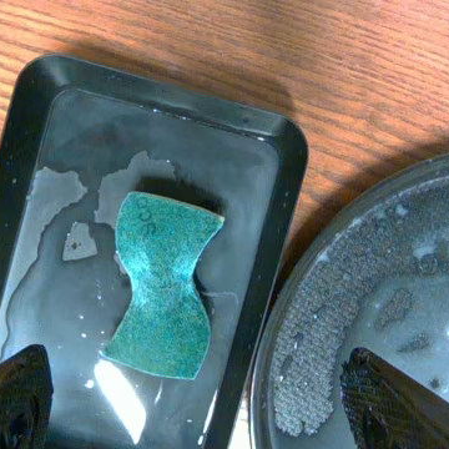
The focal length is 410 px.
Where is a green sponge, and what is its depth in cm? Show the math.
Location: (167, 228)
Edge pixels: (153, 374), (172, 199)
Apparent span = sqrt((172 - 153)^2 + (374 - 199)^2) = 176 px
Physical span: about 11.5 cm
Depth = focal length * physical span / apparent span = 410 * 11.5 / 176 = 26.8 cm
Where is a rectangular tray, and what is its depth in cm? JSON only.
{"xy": [112, 132], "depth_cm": 29.0}
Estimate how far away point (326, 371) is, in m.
0.293
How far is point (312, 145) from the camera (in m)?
0.296
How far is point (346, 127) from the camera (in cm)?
29.6
